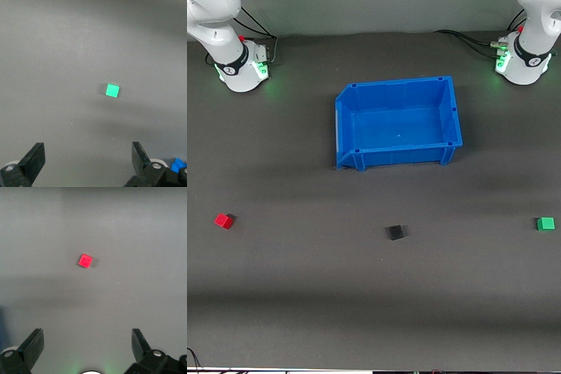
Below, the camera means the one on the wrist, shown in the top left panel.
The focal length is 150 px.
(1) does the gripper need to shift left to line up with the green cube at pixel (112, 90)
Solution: No
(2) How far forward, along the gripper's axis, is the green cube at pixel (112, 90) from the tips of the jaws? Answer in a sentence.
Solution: The green cube at pixel (112, 90) is 34.0 centimeters ahead.
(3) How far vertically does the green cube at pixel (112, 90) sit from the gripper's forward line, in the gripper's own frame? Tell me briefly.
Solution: A correction of 4.9 centimeters up.
